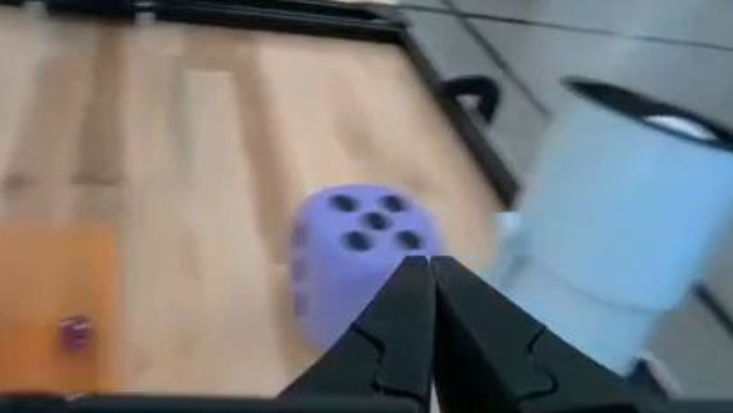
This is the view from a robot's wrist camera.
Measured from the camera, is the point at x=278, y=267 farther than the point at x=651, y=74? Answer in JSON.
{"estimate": false}
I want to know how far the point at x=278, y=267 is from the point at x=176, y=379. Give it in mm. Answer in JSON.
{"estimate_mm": 109}
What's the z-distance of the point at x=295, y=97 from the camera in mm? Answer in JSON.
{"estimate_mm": 598}
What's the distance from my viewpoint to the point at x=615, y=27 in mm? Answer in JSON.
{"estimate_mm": 3751}
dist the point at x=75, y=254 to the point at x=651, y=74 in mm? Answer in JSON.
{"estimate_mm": 3516}
